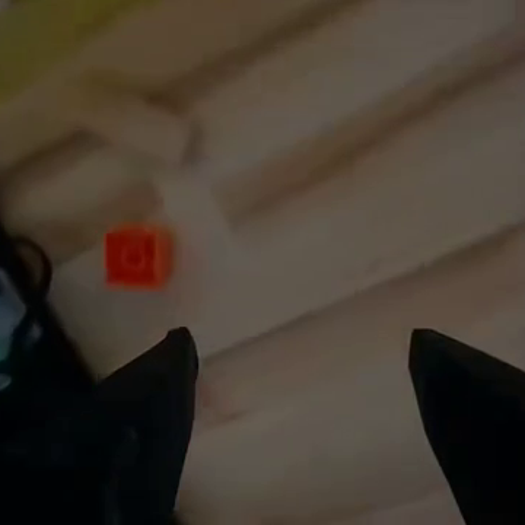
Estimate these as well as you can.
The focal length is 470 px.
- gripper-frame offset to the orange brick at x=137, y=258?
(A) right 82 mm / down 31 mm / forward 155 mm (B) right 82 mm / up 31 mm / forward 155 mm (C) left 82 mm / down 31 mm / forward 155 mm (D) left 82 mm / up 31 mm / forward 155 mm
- (C)
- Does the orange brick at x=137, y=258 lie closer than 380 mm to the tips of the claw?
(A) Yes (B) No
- (A)
